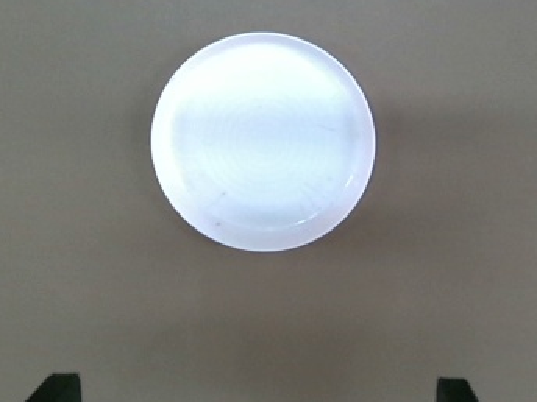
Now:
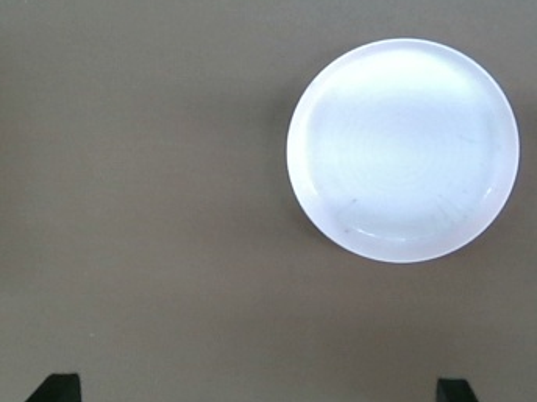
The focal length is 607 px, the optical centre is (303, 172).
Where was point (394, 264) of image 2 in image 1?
[265, 253]
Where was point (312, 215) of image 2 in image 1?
[182, 211]
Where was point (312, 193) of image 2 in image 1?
[181, 189]
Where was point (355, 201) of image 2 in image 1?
[223, 194]
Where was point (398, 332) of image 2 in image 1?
[275, 321]
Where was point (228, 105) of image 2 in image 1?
[90, 103]
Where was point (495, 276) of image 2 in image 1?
[363, 259]
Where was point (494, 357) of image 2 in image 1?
[367, 337]
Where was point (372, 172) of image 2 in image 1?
[238, 164]
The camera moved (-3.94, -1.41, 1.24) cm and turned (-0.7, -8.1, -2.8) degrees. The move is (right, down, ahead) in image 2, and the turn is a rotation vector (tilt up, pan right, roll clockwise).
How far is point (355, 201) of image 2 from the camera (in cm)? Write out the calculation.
Match in image 1: (223, 194)
Lens distortion: small
Without the rotation = (223, 194) rotated by (0.7, 8.1, 2.8) degrees = (308, 185)
Parallax in x = 308 − 355 = -47 px
Pixels from centre = 308 − 303 = 5 px
Depth = (focal length × move right − pixels from centre × move ahead) ÷ parallax = (607 × (-3.94) − 5 × 1.24) ÷ (-47) = (-2391.58 − 6.2) ÷ (-47) = -2397.78 ÷ (-47) = 51.0 cm
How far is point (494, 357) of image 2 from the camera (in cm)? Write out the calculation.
Match in image 1: (367, 337)
Lens distortion: small
Without the rotation = (367, 337) rotated by (0.7, 8.1, 2.8) degrees = (447, 338)
Parallax in x = 447 − 494 = -47 px
Pixels from centre = 447 − 303 = 144 px
Depth = (focal length × move right − pixels from centre × move ahead) ÷ parallax = (607 × (-3.94) − 144 × 1.24) ÷ (-47) = (-2391.58 − 178.56) ÷ (-47) = -2570.14 ÷ (-47) = 54.7 cm
